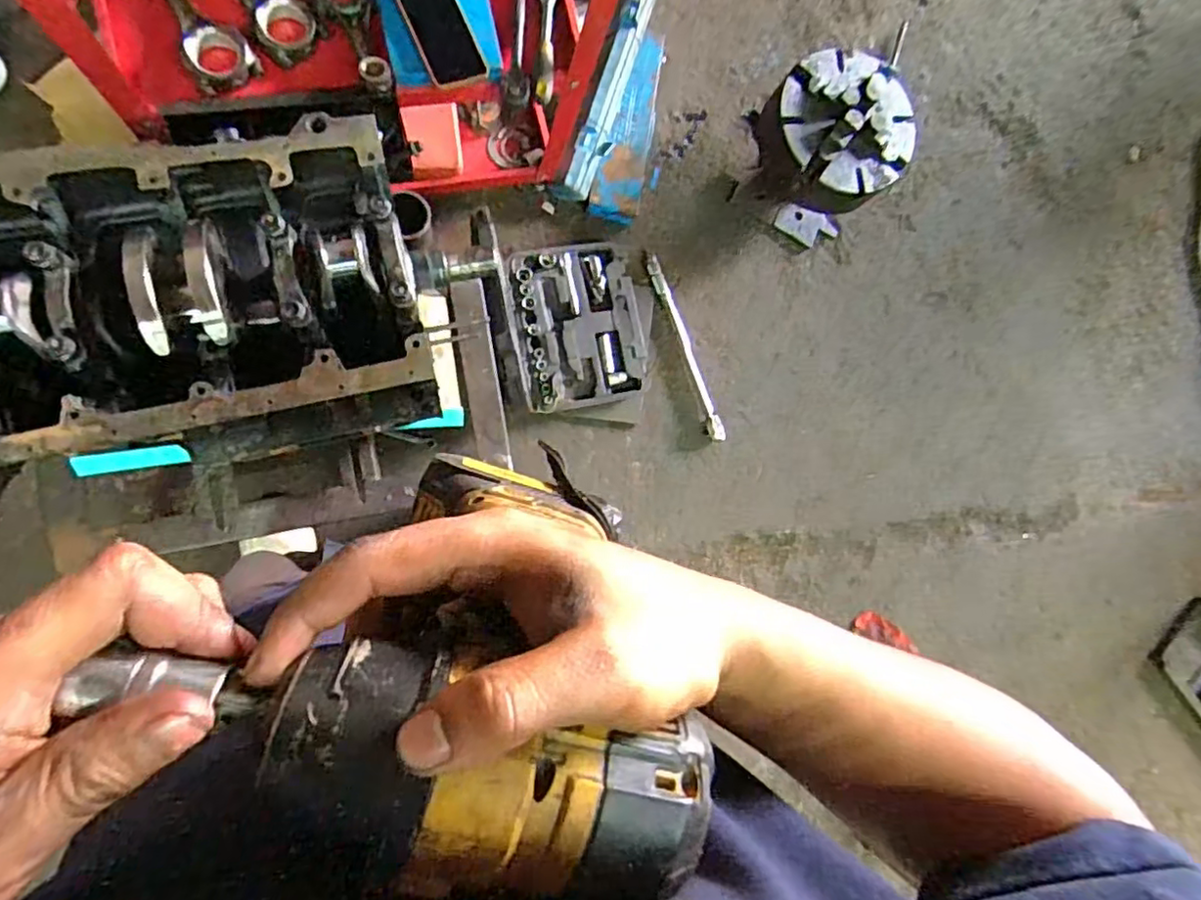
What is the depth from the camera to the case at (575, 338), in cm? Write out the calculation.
Edges: (575, 245), (575, 410)
Real size across the view ≈ 33.6 cm
Size in the image = 410 - 245 = 165 px
Focal length ≈ 640 px
Distance = focal length × real size / size in the image = 640 × 33.6 / 165 = 130.3 cm
